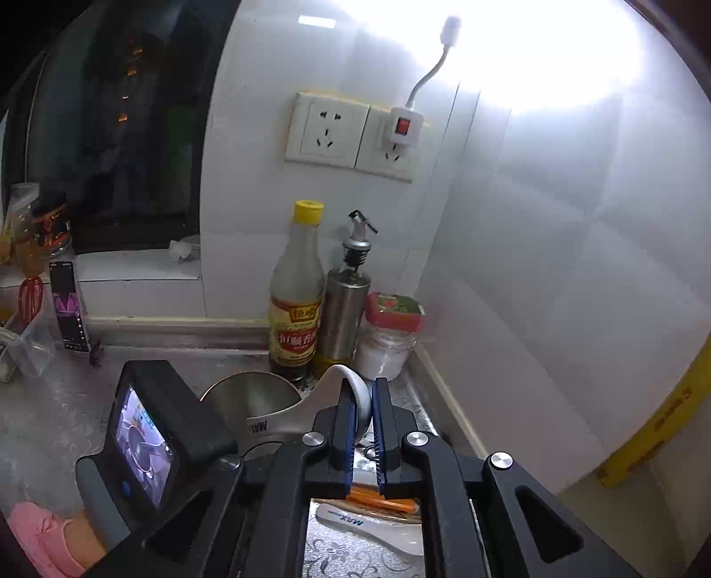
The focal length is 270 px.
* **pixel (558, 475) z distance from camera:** 183 mm
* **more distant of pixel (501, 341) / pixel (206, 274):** pixel (206, 274)
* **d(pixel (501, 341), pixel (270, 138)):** 353 mm
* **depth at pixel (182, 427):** 94 mm
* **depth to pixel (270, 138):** 256 mm
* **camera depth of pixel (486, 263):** 306 mm
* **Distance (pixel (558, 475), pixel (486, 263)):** 258 mm
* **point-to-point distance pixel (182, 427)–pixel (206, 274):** 293 mm
